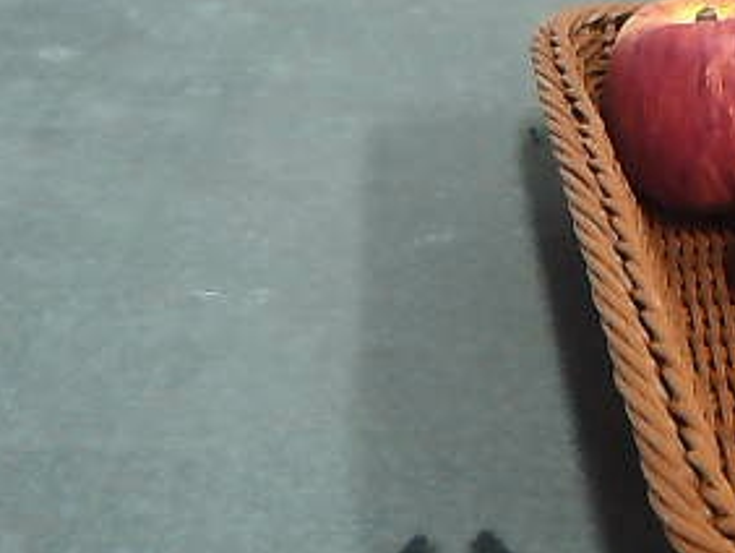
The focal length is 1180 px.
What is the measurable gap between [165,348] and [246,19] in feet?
0.877

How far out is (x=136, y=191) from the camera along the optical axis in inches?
16.78

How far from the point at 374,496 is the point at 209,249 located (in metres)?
0.129

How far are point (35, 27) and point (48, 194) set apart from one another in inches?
6.42

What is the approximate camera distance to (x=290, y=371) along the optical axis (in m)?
0.339

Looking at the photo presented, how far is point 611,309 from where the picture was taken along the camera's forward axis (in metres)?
0.265

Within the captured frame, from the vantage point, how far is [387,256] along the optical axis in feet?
1.287

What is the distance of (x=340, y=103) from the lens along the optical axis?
1.626 ft

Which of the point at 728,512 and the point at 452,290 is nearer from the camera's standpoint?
the point at 728,512

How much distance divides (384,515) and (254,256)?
4.99 inches

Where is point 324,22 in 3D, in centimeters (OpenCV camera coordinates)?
(-2.0, -12.2, 57.2)

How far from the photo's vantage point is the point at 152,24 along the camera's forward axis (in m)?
0.563

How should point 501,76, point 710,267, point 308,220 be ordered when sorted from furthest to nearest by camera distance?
1. point 501,76
2. point 308,220
3. point 710,267

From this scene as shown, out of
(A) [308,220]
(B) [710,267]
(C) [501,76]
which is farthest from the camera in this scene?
(C) [501,76]

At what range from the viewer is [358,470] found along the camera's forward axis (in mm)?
303

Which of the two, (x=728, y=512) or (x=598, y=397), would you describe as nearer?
(x=728, y=512)

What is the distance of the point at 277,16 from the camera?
0.578 m

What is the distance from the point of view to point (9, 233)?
402 mm

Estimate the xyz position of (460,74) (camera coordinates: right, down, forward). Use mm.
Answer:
(41, -90, 523)

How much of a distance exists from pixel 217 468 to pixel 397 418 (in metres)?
0.050

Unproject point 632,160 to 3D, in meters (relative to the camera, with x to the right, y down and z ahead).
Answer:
(0.087, -0.038, 0.383)

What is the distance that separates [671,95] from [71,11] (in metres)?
0.323
